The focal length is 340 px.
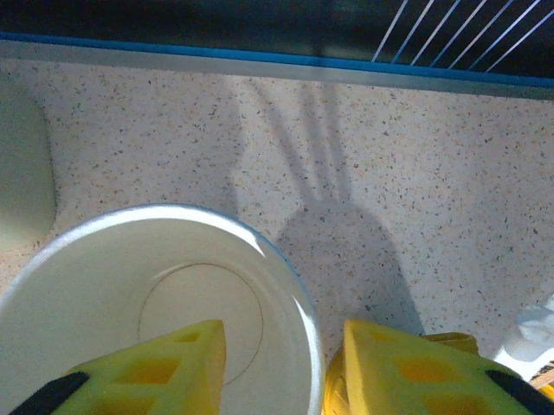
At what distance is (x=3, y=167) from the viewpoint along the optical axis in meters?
0.192

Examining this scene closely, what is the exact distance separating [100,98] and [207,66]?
8.8 cm

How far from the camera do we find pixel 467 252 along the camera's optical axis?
26.6 cm

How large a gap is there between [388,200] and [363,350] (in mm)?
211

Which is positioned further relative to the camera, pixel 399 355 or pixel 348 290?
pixel 348 290

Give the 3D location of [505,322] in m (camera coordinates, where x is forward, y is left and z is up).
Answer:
(0.258, -0.175, -0.086)

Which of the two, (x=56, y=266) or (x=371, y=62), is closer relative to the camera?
(x=56, y=266)

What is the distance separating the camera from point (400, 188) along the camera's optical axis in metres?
0.272

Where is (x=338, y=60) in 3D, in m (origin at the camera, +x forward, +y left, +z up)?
(0.301, -0.053, 0.135)

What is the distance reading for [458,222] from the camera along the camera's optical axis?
27.1 centimetres

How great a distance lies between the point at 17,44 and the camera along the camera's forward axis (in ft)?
0.889

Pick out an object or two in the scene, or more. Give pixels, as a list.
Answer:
- top cup (130, 277)

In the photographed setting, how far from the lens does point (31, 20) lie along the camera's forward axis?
266 millimetres

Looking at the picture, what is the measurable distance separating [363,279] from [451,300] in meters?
0.071

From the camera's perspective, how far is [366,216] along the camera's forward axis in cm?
26.5

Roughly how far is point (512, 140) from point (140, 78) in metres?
0.319

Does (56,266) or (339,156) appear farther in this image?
(339,156)

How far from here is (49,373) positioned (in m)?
0.105
